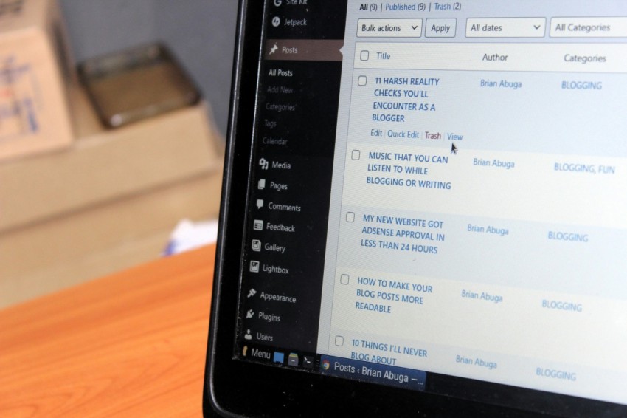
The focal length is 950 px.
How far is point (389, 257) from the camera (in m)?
0.656
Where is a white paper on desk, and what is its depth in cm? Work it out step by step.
Pixel: (191, 236)
Opposite edges: (163, 250), (217, 225)
Span in pixels = sqrt((217 - 163)**2 + (250 - 225)**2) = 60 px
True span ~ 7.0 cm
Distance from the camera = focal length * true span / span in pixels = 950 * 7.0 / 60 = 110.8 cm
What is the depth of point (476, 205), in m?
0.635
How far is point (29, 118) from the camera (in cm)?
147.2
